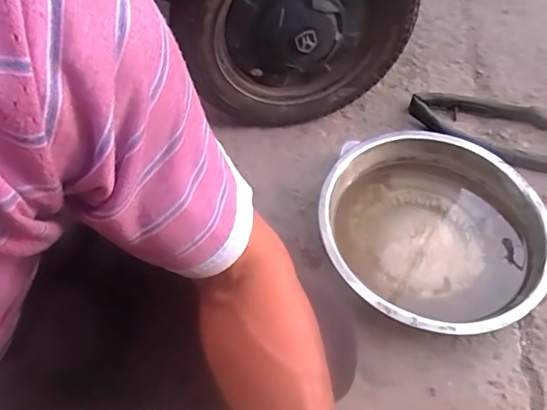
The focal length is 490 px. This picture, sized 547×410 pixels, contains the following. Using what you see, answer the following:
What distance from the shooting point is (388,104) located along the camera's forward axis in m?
1.132

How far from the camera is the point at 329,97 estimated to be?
1038mm

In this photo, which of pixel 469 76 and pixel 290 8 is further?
pixel 469 76

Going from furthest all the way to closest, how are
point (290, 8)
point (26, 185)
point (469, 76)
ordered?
point (469, 76) → point (290, 8) → point (26, 185)

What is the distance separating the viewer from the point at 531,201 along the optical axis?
82.8cm

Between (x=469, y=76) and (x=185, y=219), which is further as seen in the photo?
(x=469, y=76)

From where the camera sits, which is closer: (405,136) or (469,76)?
(405,136)

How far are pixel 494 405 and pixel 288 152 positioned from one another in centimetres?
59.2

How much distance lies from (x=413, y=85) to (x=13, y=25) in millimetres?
1091

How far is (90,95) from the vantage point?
227mm

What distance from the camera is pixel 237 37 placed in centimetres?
88.3

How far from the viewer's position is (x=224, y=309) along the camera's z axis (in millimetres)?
386

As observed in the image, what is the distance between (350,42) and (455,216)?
393 millimetres

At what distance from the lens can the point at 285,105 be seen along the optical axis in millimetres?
1015

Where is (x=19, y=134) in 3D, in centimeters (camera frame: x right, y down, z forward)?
(-11.3, -3.2, 21.9)

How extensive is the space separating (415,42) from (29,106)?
121.7cm

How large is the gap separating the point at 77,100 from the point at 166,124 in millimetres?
57

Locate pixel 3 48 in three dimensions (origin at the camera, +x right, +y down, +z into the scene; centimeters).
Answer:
(-10.9, -6.3, 19.8)

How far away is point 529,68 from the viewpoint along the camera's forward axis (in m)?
1.231

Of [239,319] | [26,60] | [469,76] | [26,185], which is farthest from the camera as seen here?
[469,76]

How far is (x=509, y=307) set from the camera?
2.345 feet

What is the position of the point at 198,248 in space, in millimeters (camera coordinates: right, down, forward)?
(-52, 30, 336)

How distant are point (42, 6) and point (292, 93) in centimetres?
83.1
